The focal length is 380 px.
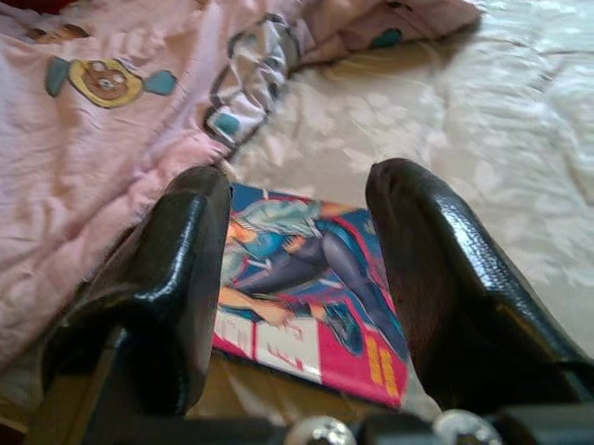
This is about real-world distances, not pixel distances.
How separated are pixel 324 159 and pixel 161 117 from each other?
0.177 meters

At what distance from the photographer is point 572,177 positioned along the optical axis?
1.215 ft

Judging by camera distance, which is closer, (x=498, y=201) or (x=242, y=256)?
(x=242, y=256)

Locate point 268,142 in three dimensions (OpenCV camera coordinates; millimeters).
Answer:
(-29, -82, 406)

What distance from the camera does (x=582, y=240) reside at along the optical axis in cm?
31.8

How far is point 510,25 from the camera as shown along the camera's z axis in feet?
1.948

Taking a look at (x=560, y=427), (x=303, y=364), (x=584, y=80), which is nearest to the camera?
(x=560, y=427)

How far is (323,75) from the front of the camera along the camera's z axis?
19.70 inches

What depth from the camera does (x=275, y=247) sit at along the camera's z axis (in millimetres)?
300

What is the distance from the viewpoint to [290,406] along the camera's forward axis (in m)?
0.238

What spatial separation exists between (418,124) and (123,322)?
423 mm

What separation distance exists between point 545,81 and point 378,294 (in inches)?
16.56

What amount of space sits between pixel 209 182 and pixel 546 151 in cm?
43.2

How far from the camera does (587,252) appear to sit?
30.9cm

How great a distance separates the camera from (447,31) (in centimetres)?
55.4

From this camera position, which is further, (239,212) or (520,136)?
(520,136)

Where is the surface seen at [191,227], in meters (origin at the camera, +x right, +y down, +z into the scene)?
(-0.018, 0.002, 0.065)

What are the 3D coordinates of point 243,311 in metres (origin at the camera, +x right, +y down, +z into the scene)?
(-0.037, 0.067, 0.265)

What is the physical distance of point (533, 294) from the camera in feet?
0.208

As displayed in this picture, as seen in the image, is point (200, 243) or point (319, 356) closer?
point (200, 243)

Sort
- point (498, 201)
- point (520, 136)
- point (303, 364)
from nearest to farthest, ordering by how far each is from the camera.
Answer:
1. point (303, 364)
2. point (498, 201)
3. point (520, 136)

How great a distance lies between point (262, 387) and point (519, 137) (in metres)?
0.377

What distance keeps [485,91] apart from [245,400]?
0.459m
